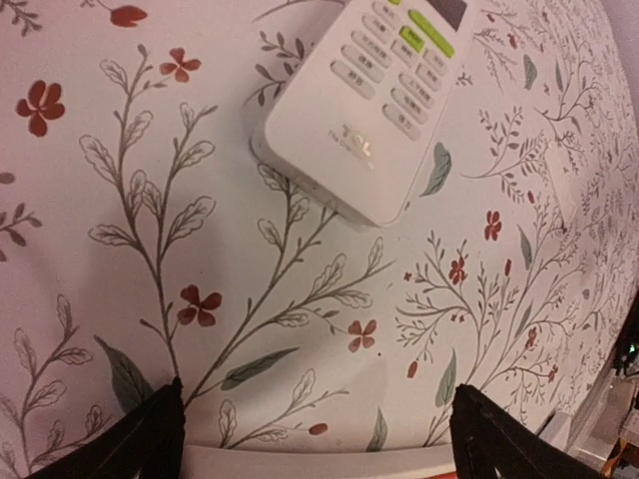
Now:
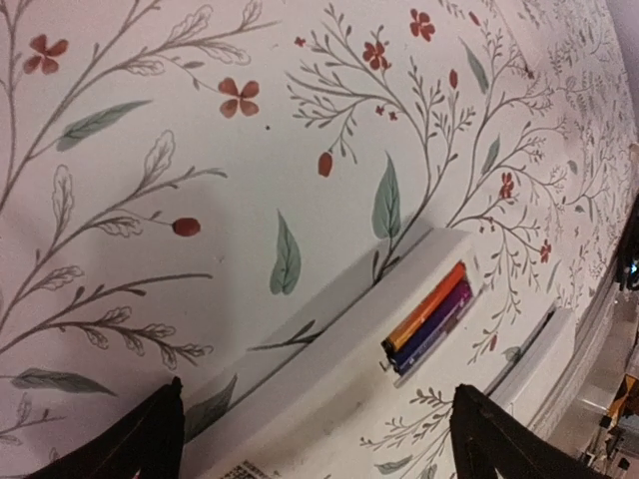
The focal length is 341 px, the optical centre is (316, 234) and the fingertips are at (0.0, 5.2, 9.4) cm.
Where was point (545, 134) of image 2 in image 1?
[568, 279]
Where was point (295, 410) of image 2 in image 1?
out of view
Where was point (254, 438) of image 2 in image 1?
out of view
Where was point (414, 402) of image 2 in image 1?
out of view
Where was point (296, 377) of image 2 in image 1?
out of view
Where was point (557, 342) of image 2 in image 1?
[554, 440]
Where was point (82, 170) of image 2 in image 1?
[243, 402]
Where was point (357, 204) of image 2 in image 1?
[428, 389]
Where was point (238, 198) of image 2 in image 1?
[354, 405]
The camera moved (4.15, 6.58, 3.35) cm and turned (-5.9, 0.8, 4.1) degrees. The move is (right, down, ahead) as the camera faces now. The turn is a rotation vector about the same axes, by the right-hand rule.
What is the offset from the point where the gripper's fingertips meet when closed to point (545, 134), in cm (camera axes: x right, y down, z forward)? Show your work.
In image 1: (568, 279)
Lens distortion: too large to triangulate
Estimated depth: about 18.8 cm
Right of the camera: about 15.5 cm
Down from the camera: about -6.8 cm
From the fingertips = (right, down, depth) - fingertips = (15.5, -6.8, 18.8) - (0.0, 5.2, 9.4) = (15.5, -12.0, 9.4) cm
Is that point where the fingertips would close? no
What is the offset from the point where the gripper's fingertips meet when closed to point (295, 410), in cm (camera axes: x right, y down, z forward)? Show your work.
In image 1: out of view, so can't triangulate
Estimated depth: about 9.5 cm
Right of the camera: about -0.7 cm
Down from the camera: about 5.4 cm
From the fingertips = (right, down, depth) - fingertips = (-0.7, 5.4, 9.5) - (0.0, 5.2, 9.4) = (-0.7, 0.2, 0.1) cm
Is that point where the fingertips would close? yes
